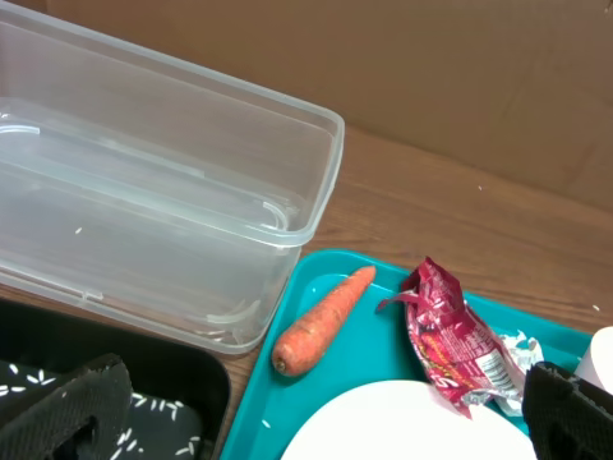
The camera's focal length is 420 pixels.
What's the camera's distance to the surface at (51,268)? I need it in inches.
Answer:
11.3 in
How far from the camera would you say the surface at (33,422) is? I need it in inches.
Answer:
2.7 in
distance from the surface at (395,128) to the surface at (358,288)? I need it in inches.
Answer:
13.8 in
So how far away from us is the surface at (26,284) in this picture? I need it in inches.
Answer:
10.4 in
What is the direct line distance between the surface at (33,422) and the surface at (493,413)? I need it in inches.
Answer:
10.0 in
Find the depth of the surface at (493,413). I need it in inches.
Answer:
9.8 in
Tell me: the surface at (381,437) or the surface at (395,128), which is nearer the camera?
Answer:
the surface at (381,437)
